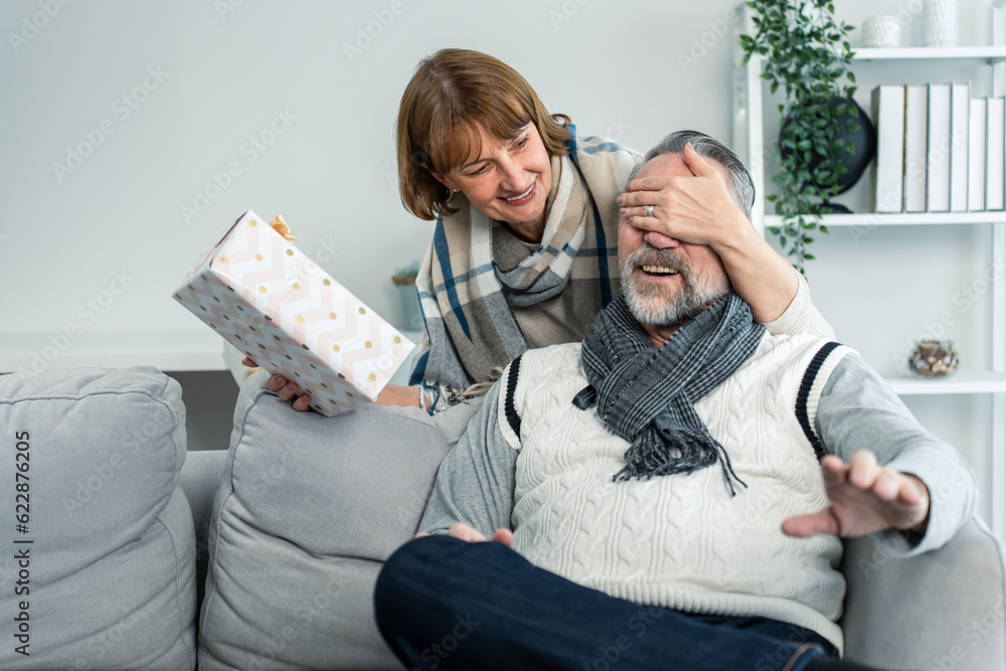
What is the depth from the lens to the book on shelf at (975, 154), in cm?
208.0
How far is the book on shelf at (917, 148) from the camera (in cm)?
208.0
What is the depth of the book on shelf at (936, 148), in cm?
205.9
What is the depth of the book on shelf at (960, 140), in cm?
206.2
